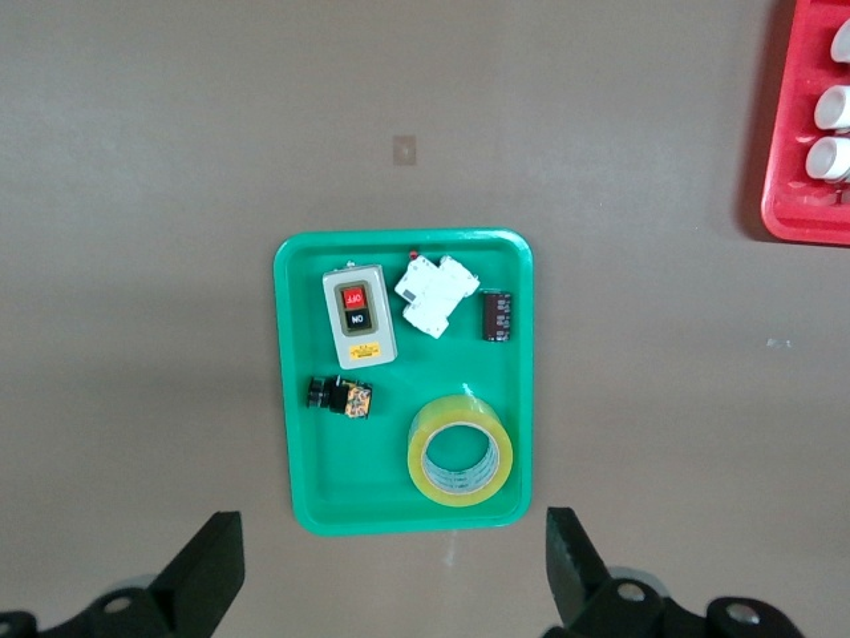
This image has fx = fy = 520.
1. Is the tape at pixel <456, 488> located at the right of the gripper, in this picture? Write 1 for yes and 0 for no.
1
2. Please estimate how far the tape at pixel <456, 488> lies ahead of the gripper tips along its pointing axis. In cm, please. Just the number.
38.1
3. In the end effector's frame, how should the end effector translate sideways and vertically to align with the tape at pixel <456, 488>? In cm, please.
right 3.9, down 14.9
